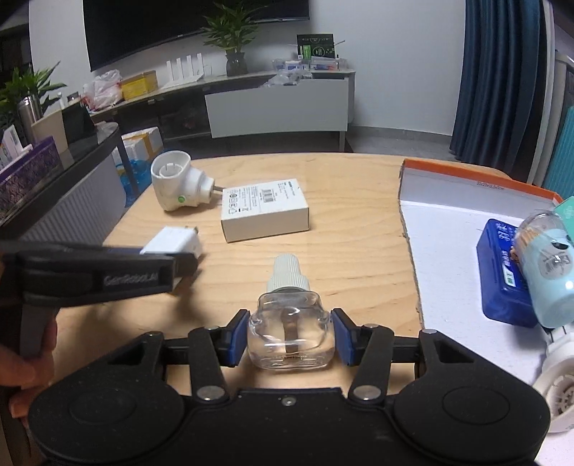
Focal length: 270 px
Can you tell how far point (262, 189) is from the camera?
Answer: That's 23.5 centimeters.
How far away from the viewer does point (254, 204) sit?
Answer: 21.7 centimeters, roughly.
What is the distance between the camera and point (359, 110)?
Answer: Looks like 130.6 centimeters.
